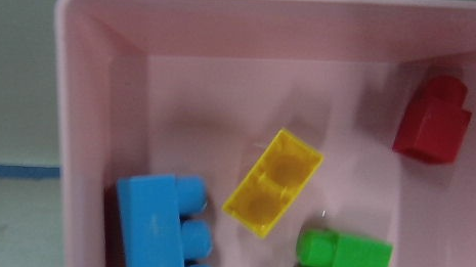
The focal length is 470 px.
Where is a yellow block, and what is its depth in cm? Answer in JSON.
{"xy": [284, 170], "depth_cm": 35.7}
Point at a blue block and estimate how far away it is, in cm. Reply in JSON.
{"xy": [161, 241], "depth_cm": 34.7}
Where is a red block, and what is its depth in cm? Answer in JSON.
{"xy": [436, 120], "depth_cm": 35.8}
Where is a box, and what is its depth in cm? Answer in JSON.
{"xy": [181, 81], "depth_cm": 38.5}
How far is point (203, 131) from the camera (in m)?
0.387
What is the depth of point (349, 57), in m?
0.375
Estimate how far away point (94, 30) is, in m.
0.320
